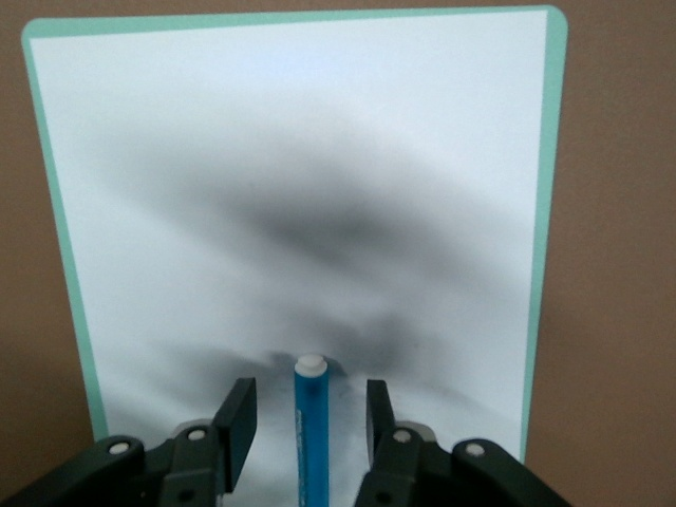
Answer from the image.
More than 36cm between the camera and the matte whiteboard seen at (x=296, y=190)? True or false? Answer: False
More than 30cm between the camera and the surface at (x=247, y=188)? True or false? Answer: False
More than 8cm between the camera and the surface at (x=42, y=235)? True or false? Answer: True
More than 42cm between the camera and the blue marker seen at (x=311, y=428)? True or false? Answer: False
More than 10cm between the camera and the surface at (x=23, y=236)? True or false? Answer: True
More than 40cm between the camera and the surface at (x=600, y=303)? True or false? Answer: False
